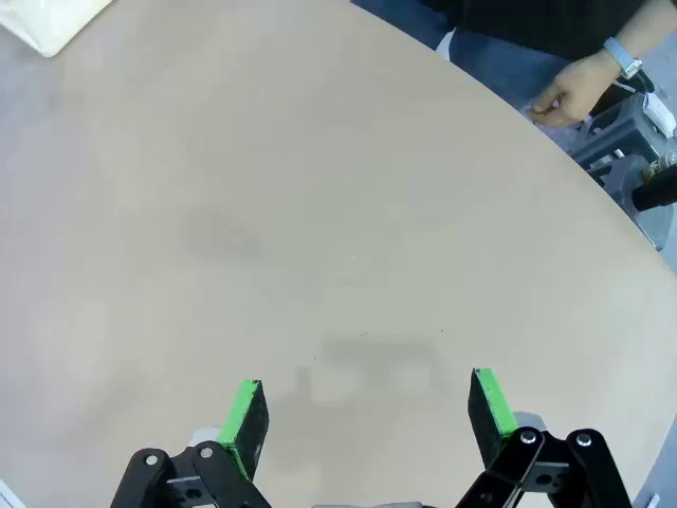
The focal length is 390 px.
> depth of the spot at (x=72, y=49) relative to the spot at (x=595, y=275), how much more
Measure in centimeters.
Just about 5.0 centimetres.
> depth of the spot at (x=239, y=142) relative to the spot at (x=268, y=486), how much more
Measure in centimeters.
Just about 4.3 centimetres.
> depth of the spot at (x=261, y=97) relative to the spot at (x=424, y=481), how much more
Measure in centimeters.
Just about 5.1 centimetres.
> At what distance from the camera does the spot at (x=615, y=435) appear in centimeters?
Close to 24.6 centimetres.
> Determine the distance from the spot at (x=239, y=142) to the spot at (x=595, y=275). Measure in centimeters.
About 31.6 centimetres apart.
